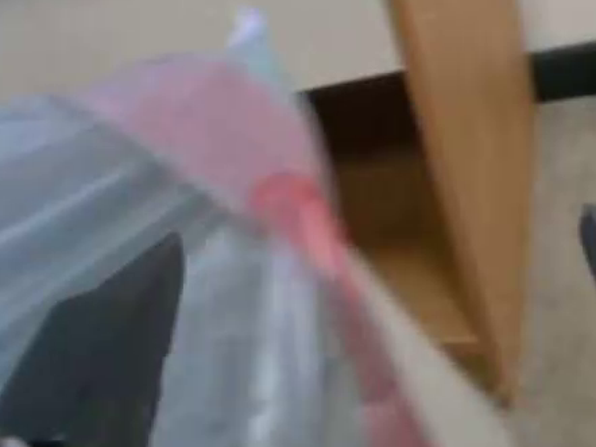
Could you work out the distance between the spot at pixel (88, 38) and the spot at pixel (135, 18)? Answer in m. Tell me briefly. ~0.046 meters
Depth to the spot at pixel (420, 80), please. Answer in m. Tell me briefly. Its depth is about 0.422 meters.
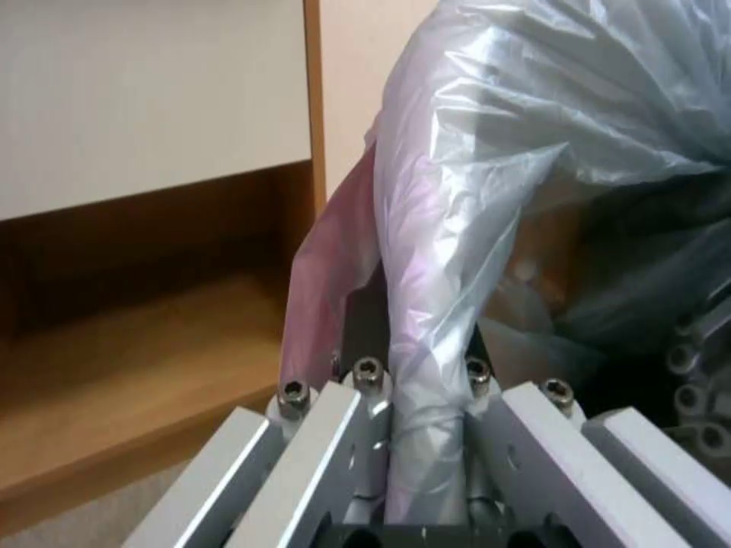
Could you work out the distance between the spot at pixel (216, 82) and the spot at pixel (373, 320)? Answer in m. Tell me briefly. ~0.240 meters
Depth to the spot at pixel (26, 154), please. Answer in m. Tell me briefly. Its depth is about 0.253 meters.
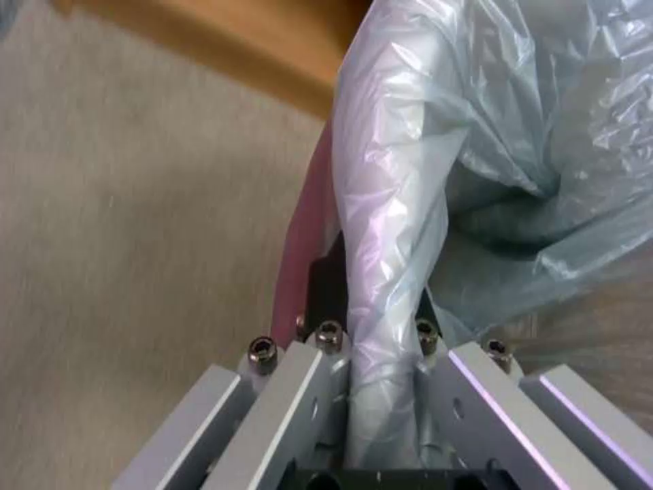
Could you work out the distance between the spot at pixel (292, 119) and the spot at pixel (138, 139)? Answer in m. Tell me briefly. ~0.198 meters
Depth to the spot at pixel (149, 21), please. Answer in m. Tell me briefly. Its depth is about 0.401 meters.
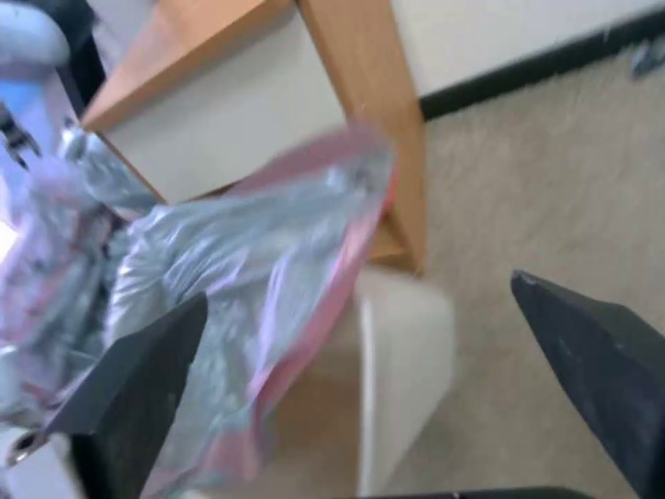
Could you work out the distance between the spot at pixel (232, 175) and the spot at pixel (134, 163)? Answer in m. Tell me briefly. ~0.158 meters
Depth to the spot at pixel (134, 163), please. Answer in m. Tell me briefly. Its depth is about 0.536 meters.
